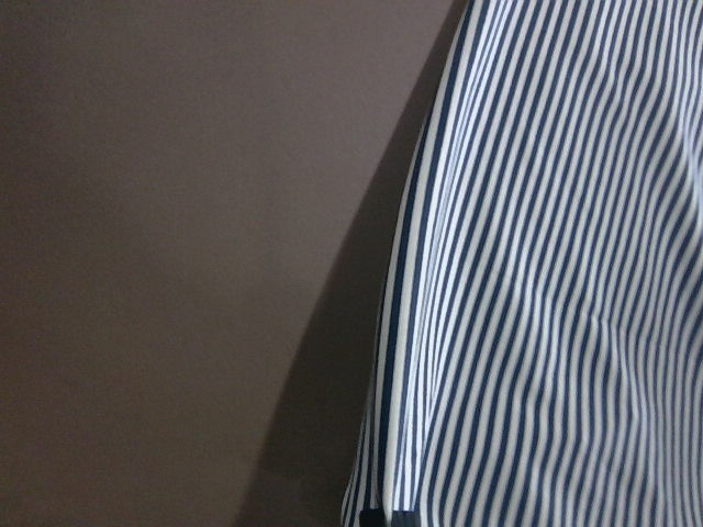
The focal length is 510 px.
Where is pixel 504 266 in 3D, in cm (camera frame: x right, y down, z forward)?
(6.7, 0.0, 22.4)

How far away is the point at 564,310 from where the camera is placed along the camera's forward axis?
23.6 centimetres

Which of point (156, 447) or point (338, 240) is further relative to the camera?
point (338, 240)

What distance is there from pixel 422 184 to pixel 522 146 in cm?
6.4

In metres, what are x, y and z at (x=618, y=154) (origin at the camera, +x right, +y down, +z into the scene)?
(0.135, -0.057, 0.258)

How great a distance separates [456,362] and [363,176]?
8.6 cm

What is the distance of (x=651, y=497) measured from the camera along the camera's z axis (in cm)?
24.3

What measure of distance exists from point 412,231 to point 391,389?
6.0cm

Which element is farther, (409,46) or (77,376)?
(409,46)

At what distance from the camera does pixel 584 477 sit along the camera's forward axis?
0.229 m

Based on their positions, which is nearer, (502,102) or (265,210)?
(265,210)

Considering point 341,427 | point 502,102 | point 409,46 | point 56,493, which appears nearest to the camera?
point 56,493

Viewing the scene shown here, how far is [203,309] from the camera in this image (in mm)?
173

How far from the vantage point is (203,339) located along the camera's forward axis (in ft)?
0.565

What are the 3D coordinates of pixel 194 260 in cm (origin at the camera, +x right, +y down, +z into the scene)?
(-5.3, -0.2, 17.4)

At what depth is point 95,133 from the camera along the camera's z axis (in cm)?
16.6

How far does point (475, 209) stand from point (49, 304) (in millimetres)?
164

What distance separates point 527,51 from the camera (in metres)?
0.237

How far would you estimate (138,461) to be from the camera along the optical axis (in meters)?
0.163

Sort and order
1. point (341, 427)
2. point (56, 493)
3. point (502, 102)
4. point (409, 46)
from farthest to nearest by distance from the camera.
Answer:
point (502, 102)
point (409, 46)
point (341, 427)
point (56, 493)

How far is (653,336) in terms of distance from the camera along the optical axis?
0.843 feet

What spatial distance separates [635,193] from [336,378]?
7.27 inches
